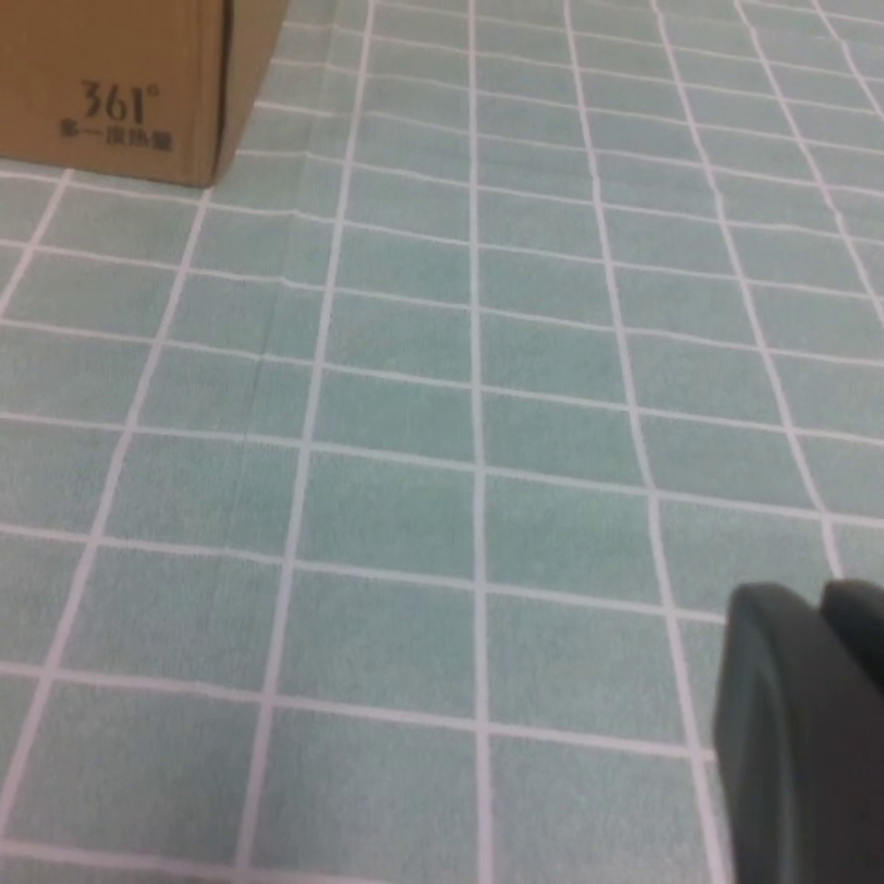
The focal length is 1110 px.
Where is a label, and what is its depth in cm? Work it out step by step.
Position in the image: (116, 109)
Endpoints: (115, 147), (122, 84)
Apparent size = sqrt((122 - 115)^2 + (147 - 84)^2) = 63 px
Physical size ≈ 2.1 cm
Distance from the camera = focal length * physical size / apparent size = 1110 * 2.1 / 63 = 37.0 cm
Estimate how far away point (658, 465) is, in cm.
31.8
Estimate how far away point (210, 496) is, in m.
0.287
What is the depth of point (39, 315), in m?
0.330
